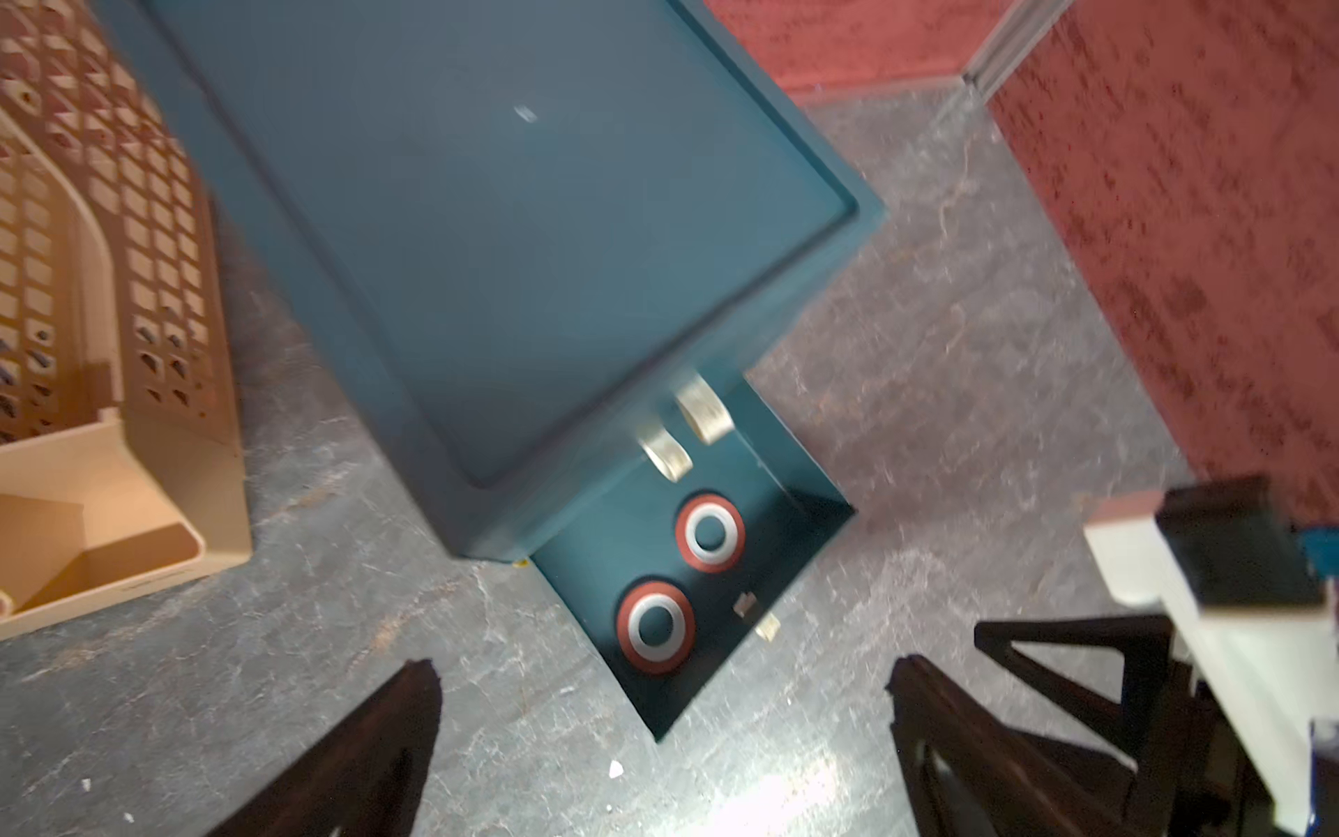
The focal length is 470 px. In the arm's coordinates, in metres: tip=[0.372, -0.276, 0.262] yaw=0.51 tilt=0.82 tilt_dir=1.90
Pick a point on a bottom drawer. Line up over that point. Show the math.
Bottom drawer: pixel (671, 562)
Spot straight below the gripper: (597, 616)
Offset right in the image ≈ 0.053 m
Offset up in the image ≈ 0.033 m
Image right, in the arm's axes = (cos(yaw), sin(yaw)) = (cos(0.51), sin(0.51)) = (0.873, 0.488)
Image up, in the arm's axes = (-sin(yaw), cos(yaw)) = (-0.488, 0.873)
Move = offset right × image right + offset up × image up = 0.053 × (0.873, 0.488) + 0.033 × (-0.488, 0.873) = (0.030, 0.055) m
Goal = tip + move = (0.372, -0.276) + (0.030, 0.055) = (0.402, -0.221) m
Length of the move = √(0.030² + 0.055²) = 0.063 m
Already lined up (within 0.02 m)? 0.063 ≥ 0.02, so no
